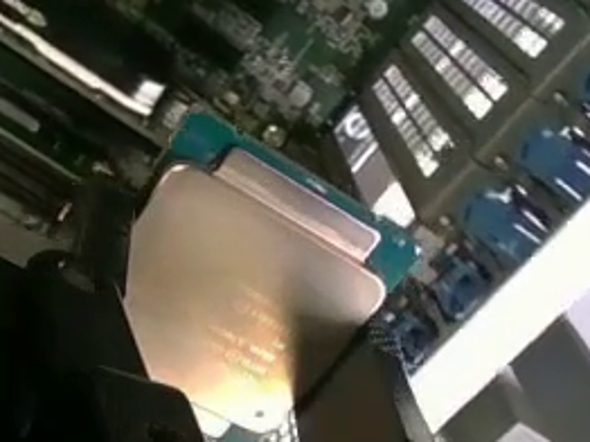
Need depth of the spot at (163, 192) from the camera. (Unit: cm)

13.4cm.

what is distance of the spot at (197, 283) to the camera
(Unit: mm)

141mm.

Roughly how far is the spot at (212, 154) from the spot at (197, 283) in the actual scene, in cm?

2.1cm.

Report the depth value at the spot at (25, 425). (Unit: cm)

9.3cm.

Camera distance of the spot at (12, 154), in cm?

33.0cm.

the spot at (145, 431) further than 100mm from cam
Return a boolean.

False

